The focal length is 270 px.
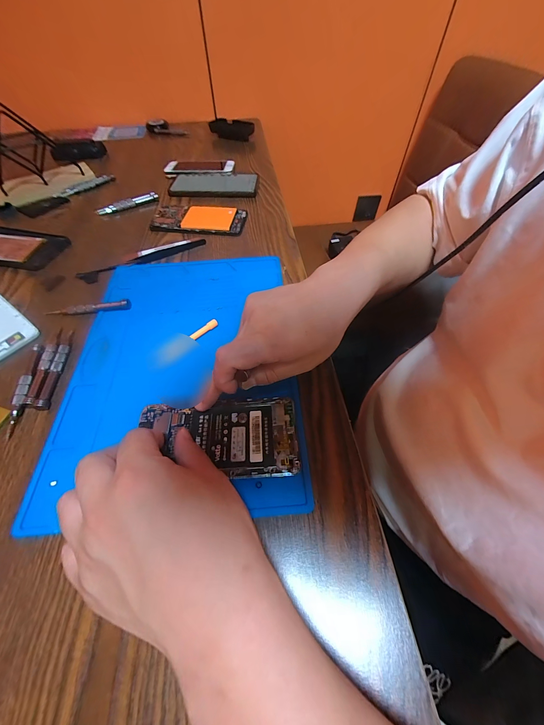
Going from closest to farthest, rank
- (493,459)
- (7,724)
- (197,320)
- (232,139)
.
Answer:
(7,724) → (493,459) → (197,320) → (232,139)

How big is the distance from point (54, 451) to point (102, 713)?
0.574ft

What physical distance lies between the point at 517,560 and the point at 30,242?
67.3 centimetres

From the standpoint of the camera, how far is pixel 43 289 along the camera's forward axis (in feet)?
1.20

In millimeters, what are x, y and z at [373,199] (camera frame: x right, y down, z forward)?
(364, -588, 979)

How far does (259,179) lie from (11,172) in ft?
1.54

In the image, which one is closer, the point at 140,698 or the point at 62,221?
the point at 140,698

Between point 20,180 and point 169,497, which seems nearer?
point 169,497

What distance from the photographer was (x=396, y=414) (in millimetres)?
322

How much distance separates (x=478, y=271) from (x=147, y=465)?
332 millimetres

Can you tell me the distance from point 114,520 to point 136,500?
0.57 inches

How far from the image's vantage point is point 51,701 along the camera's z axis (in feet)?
0.52

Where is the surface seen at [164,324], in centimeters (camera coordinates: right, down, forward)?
(-12.9, -4.6, 32.7)

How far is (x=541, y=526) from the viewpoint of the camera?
0.20m

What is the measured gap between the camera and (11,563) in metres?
0.20

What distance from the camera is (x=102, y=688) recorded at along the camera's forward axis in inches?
6.36

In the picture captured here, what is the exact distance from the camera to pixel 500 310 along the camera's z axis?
240 millimetres

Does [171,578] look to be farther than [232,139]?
No

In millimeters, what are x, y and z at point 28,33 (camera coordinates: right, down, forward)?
(-481, -651, 538)

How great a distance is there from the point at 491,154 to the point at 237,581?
0.40 metres

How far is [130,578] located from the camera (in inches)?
5.27

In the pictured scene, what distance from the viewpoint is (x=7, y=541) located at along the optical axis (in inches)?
8.00

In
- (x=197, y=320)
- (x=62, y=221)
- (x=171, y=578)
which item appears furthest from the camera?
(x=62, y=221)
